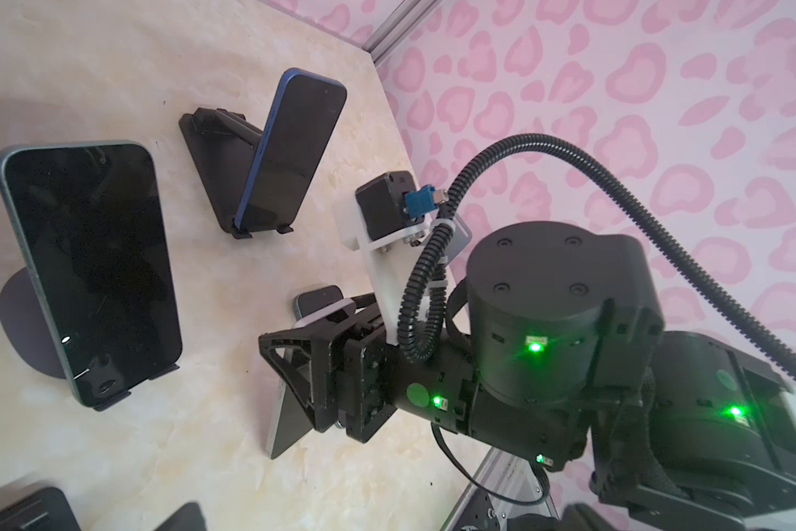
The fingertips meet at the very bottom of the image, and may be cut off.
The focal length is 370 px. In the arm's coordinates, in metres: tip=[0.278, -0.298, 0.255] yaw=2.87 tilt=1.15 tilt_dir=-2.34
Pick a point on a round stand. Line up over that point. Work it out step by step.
Round stand: at (23, 321)
Where the gripper would land: (105, 520)
Error right in the picture ≈ -0.076 m
Error up in the picture ≈ 0.108 m
Picture right, in the arm's axes = (cos(yaw), sin(yaw)) = (cos(2.87), sin(2.87)) = (-0.963, 0.268)
Picture up, in the arm's axes = (-sin(yaw), cos(yaw)) = (-0.268, -0.963)
Move = error right * picture right + error up * picture up = -0.076 * (-0.963, 0.268) + 0.108 * (-0.268, -0.963) = (0.044, -0.124) m
Goal = tip + move = (0.278, -0.298) + (0.044, -0.124) = (0.322, -0.422) m
Length of the move = sqrt(0.044^2 + (-0.124)^2) = 0.132 m
Already lined up (within 0.02 m)? 0.132 >= 0.02, so no
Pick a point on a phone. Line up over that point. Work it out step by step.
Phone: at (82, 200)
Where the gripper would land: (105, 520)
Error right in the picture ≈ -0.074 m
Error up in the picture ≈ 0.140 m
Picture right, in the arm's axes = (cos(yaw), sin(yaw)) = (cos(2.87), sin(2.87)) = (-0.963, 0.268)
Picture up, in the arm's axes = (-sin(yaw), cos(yaw)) = (-0.268, -0.963)
Move = error right * picture right + error up * picture up = -0.074 * (-0.963, 0.268) + 0.140 * (-0.268, -0.963) = (0.034, -0.155) m
Goal = tip + move = (0.278, -0.298) + (0.034, -0.155) = (0.312, -0.453) m
Length of the move = sqrt(0.034^2 + (-0.155)^2) = 0.159 m
Already lined up (within 0.02 m)? 0.159 >= 0.02, so no
